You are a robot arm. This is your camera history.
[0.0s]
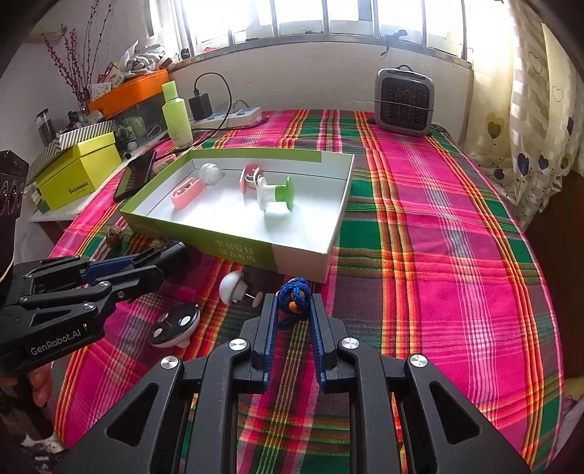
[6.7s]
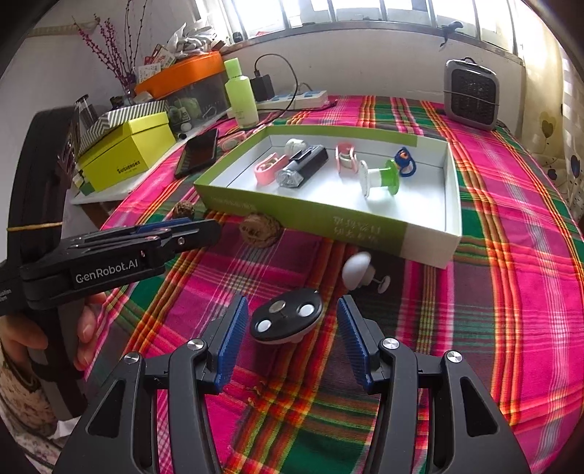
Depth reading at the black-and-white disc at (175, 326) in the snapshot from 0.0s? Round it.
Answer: 13 cm
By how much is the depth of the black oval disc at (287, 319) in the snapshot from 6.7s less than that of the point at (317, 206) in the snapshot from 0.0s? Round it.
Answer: 11 cm
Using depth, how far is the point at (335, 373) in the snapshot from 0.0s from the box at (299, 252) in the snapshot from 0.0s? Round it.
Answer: 9 cm
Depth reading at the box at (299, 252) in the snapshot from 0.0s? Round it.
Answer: 15 cm
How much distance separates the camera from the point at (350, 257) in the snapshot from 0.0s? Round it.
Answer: 18 cm
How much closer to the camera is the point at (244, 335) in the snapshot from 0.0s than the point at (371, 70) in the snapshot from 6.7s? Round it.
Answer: 36 cm
